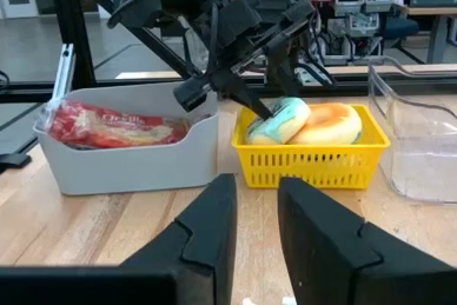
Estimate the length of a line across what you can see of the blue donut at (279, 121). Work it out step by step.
Actual size ≈ 3.1 cm
Edge pixels: (271, 117), (291, 138)
Size in pixels = sqrt((291 - 271)^2 + (138 - 117)^2) = 29 px
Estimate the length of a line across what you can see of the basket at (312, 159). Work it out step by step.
Actual size ≈ 14.9 cm
Edge pixels: (232, 146), (389, 146)
Size in pixels = 389 - 232 = 157 px
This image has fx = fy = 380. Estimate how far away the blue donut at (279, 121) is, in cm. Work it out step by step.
Distance = focal length * actual size / size in pixels = 380 * 3.1 / 29 = 40.6 cm
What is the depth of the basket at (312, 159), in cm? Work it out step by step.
Distance = focal length * actual size / size in pixels = 380 * 14.9 / 157 = 36.1 cm
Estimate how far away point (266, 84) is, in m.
0.67
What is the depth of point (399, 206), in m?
0.36
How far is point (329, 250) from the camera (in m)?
0.07
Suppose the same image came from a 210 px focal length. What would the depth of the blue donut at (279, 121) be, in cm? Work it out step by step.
Distance = focal length * actual size / size in pixels = 210 * 3.1 / 29 = 22.4 cm
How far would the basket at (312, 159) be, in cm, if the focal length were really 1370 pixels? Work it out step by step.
Distance = focal length * actual size / size in pixels = 1370 * 14.9 / 157 = 130.0 cm
